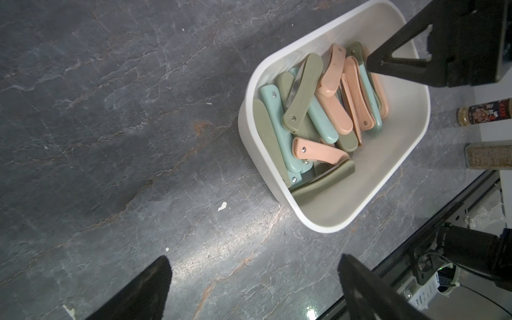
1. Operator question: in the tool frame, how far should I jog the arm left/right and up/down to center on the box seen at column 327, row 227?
Right by 68 mm and down by 37 mm.
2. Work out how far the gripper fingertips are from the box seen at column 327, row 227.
Approx. 98 mm.
